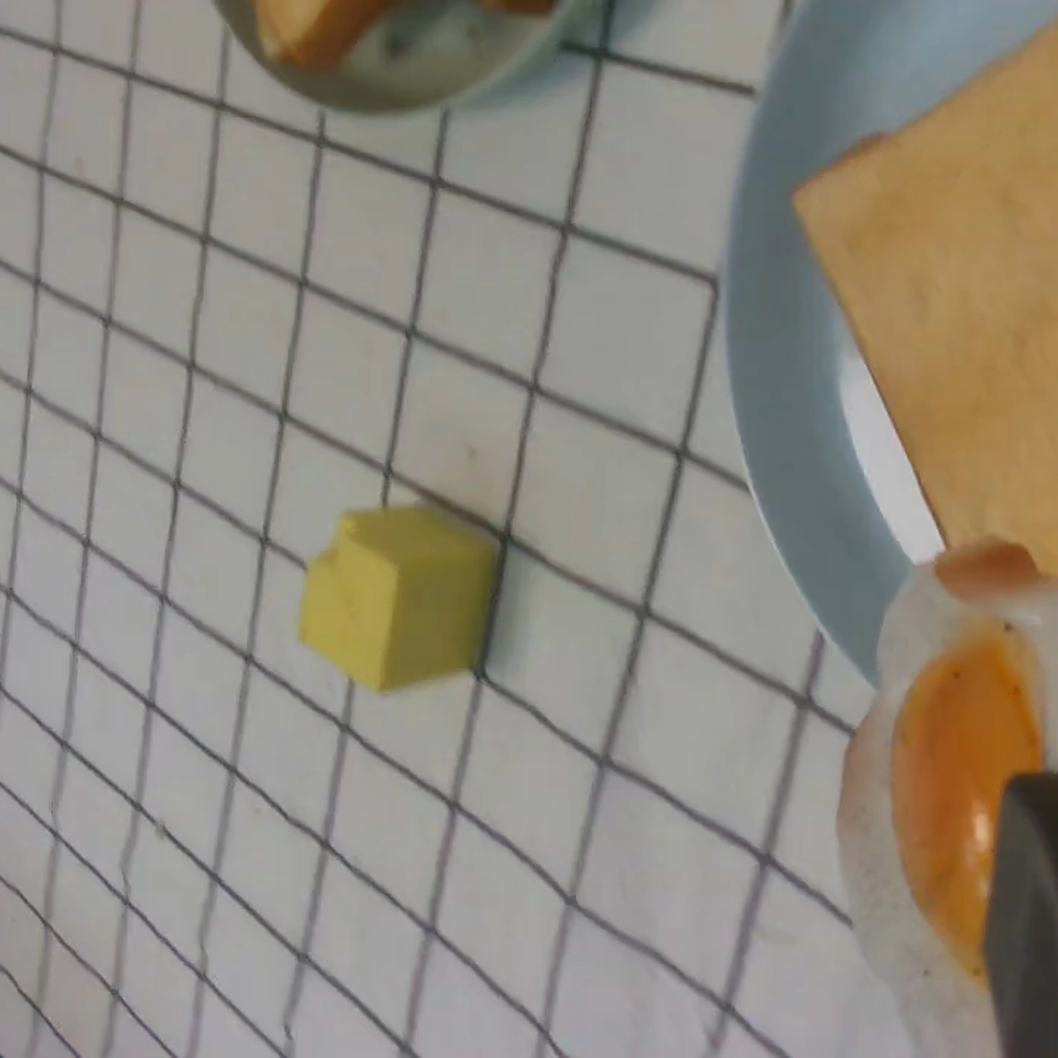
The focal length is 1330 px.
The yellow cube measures 4.9 cm across.
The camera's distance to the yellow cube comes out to 33.8 cm.
